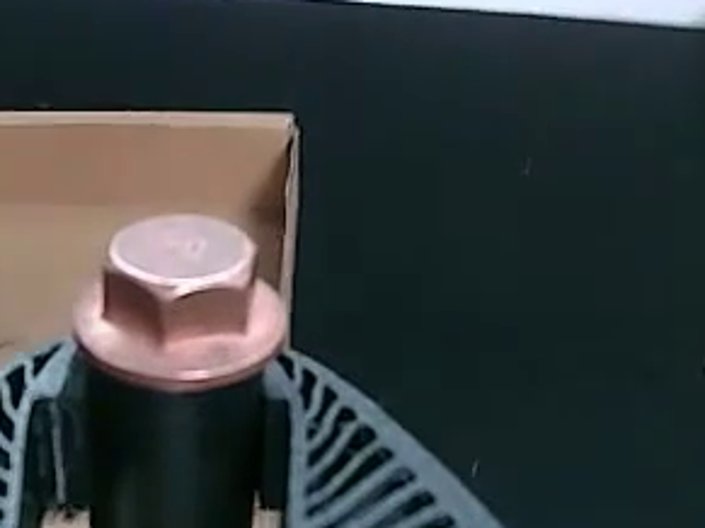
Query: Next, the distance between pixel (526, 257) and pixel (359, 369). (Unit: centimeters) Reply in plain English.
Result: Straight line: 7.4 centimeters.
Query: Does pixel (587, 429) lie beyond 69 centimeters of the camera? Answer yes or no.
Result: No.
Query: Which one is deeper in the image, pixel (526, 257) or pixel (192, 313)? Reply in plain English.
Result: Pixel (526, 257), by depth.
